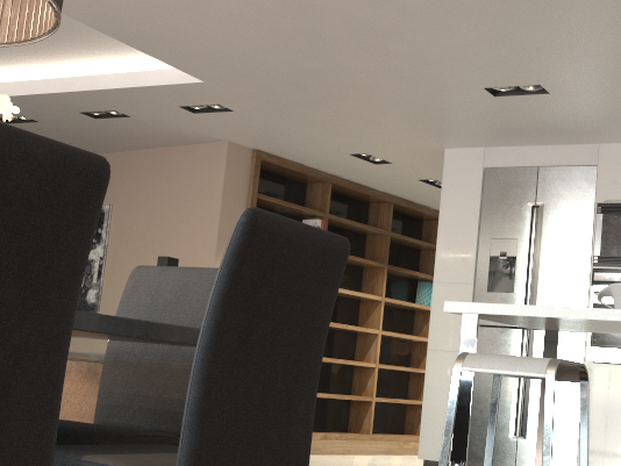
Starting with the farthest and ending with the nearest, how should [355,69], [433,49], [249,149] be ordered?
[249,149] → [355,69] → [433,49]

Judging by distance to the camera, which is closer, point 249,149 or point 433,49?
point 433,49

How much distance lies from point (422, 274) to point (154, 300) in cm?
736

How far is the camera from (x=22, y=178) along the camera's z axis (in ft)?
4.65

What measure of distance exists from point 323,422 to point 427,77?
4417 mm

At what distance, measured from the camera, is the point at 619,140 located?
22.8ft

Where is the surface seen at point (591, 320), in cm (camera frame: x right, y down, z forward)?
(98, 30, 350)

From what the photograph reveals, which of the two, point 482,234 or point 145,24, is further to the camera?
point 482,234

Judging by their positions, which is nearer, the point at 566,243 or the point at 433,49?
the point at 433,49

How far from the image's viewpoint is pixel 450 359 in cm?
745

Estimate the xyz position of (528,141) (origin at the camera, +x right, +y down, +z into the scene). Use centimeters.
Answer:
(157, -66, 727)

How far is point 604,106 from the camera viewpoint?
6.22 metres

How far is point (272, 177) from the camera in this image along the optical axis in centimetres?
908

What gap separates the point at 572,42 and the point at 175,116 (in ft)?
11.4

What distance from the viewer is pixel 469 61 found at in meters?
5.68

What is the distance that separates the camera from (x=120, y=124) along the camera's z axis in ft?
27.0

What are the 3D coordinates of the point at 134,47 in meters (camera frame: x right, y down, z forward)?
(-1.02, -1.09, 6.18)

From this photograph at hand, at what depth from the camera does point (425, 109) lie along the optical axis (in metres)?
6.78

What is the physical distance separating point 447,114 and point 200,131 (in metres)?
2.22

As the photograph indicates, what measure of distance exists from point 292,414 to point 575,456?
5.26 metres

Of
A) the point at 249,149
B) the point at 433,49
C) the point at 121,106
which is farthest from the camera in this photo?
the point at 249,149

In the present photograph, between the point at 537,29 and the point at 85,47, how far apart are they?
3.21 meters

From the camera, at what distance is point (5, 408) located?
1.45 m
